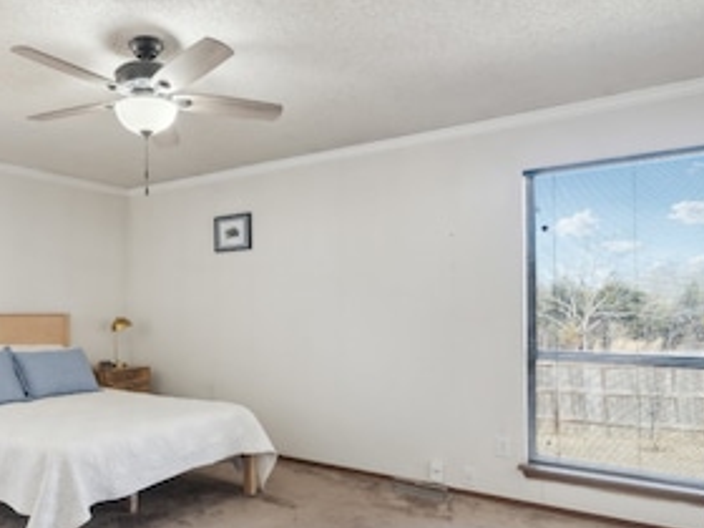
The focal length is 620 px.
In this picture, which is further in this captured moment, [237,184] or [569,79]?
[237,184]

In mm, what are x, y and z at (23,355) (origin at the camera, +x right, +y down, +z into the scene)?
(-2427, 675, 4154)

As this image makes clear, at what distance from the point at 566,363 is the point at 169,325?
327 cm

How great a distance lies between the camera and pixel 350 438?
4.68 meters

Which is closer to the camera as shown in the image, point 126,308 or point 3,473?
point 3,473

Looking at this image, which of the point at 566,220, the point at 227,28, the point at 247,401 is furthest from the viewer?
the point at 247,401

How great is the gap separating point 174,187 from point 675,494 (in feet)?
14.1

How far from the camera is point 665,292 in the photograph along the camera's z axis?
3913 millimetres

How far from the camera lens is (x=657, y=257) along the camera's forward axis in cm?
394

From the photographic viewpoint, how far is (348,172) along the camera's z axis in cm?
481

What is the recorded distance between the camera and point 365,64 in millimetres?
3233

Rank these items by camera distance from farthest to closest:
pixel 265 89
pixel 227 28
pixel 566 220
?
1. pixel 566 220
2. pixel 265 89
3. pixel 227 28

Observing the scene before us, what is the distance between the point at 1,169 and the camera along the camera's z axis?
4.60m

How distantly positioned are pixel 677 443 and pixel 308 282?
2504 millimetres

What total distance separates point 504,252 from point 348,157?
1.34m

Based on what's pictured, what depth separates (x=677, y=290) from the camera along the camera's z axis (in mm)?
3883

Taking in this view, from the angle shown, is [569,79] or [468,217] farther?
[468,217]

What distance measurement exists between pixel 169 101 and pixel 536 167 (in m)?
2.42

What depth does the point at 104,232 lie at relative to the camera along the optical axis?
18.3 feet

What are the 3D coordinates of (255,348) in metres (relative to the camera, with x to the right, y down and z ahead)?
(-0.85, 0.71, 5.13)

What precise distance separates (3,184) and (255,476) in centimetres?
307

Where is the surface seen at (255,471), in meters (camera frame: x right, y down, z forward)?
(-0.66, 1.37, 3.96)

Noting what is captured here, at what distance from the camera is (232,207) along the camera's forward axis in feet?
17.3
